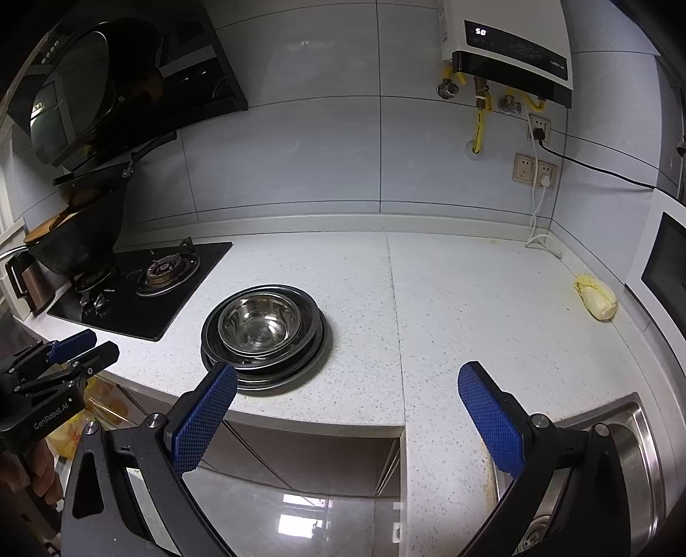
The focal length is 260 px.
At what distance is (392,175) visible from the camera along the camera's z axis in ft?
2.07

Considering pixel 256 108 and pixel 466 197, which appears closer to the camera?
pixel 256 108

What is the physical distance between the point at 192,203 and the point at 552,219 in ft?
3.77

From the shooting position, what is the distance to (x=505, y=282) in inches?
19.86

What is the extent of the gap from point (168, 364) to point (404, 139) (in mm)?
700

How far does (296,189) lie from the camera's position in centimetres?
67.3

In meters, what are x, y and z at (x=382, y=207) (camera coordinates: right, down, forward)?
(0.102, -0.221, 0.686)

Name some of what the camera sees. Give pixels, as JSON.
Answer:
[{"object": "sink", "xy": [635, 454]}]

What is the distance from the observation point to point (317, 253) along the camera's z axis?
62.4 centimetres

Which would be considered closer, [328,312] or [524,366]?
[524,366]

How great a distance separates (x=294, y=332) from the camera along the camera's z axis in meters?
0.36

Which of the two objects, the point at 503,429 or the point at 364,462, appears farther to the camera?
the point at 364,462

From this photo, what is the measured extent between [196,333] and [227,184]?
0.47m

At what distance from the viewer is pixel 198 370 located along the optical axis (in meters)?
0.34

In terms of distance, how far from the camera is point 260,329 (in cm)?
40.3

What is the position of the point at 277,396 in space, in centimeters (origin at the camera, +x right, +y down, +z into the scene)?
(-8.7, 14.1, 31.4)

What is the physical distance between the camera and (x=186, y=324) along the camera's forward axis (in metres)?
0.43

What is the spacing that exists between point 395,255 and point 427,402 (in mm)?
379
